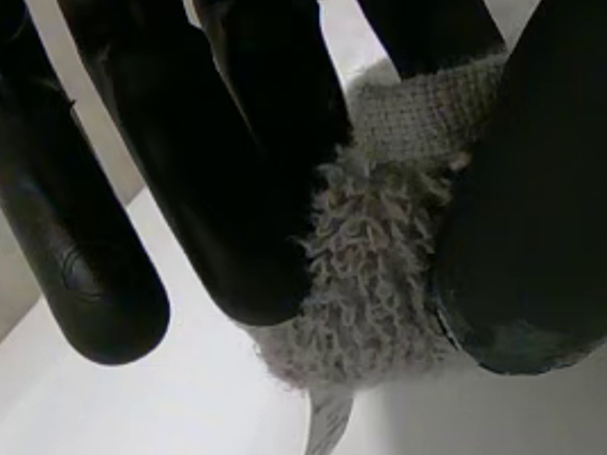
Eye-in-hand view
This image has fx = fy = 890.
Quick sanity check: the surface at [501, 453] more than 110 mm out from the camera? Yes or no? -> yes
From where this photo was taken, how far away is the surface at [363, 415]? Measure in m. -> around 0.297 m
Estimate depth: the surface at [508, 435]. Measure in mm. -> around 238 mm
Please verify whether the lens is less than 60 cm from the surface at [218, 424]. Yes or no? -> yes
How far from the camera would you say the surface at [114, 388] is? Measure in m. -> around 0.487 m
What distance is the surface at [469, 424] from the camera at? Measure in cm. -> around 25.4 cm
